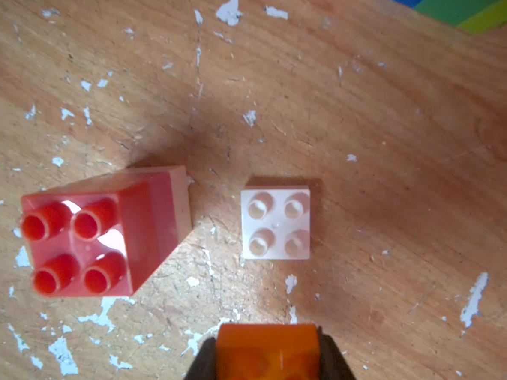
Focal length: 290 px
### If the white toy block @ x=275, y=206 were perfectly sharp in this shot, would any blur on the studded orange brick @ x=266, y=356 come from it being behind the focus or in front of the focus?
in front of the focus

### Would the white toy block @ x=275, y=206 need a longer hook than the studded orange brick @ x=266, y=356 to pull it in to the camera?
yes

